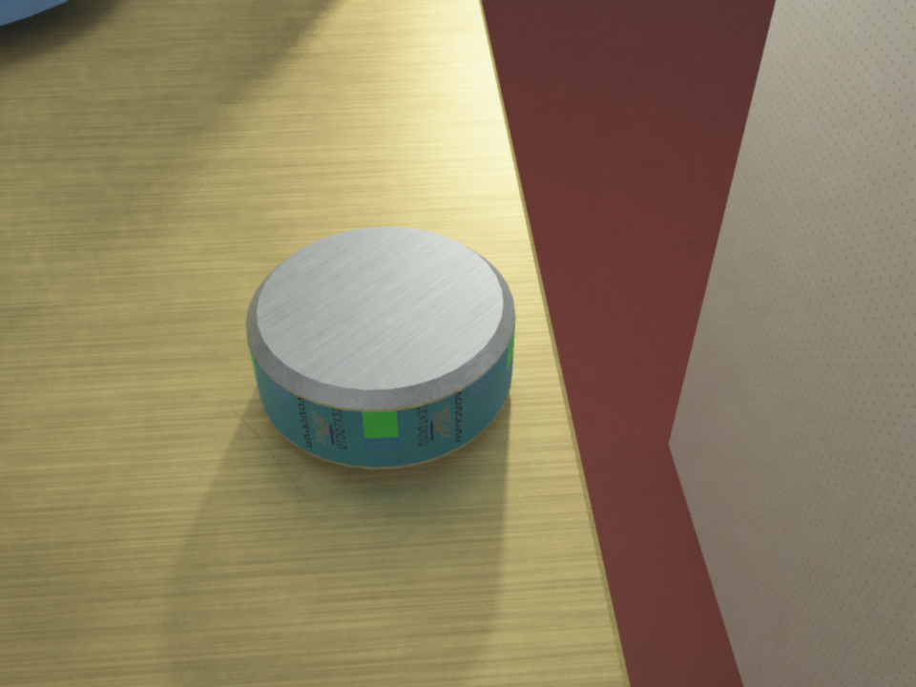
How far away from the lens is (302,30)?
1.652 ft

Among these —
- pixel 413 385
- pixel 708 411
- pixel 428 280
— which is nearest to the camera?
pixel 413 385

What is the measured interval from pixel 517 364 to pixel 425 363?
0.057m

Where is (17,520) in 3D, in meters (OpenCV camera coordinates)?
(-0.130, 0.052, 0.271)

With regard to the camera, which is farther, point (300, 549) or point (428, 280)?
point (428, 280)

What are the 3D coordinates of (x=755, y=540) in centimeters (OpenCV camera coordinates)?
(33.2, 22.0, 102.4)

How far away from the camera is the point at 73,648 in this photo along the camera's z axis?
0.792ft

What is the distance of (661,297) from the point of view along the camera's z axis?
1.593 metres

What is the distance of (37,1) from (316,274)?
1.053 feet

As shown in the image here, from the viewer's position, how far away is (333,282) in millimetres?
294

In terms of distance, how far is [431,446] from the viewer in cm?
27.6

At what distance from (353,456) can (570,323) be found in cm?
129.0

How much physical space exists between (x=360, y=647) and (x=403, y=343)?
87 mm

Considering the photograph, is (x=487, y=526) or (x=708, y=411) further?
(x=708, y=411)

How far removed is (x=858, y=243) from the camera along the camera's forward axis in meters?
0.755

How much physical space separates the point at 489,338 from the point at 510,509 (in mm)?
51

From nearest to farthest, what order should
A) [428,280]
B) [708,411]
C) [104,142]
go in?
1. [428,280]
2. [104,142]
3. [708,411]

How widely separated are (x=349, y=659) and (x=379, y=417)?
66 mm

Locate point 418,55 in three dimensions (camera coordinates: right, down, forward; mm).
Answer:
(-21, -151, 481)

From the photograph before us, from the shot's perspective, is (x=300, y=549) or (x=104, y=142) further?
(x=104, y=142)

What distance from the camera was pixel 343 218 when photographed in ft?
1.241

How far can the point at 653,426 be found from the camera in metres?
1.379

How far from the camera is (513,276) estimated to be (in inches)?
13.82
